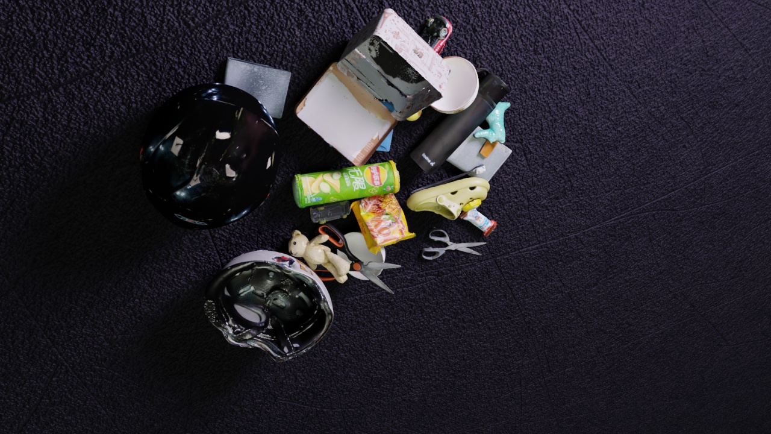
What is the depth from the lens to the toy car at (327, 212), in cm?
120.5
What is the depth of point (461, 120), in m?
1.138
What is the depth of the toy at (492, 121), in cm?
119.7
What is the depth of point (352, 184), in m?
1.127
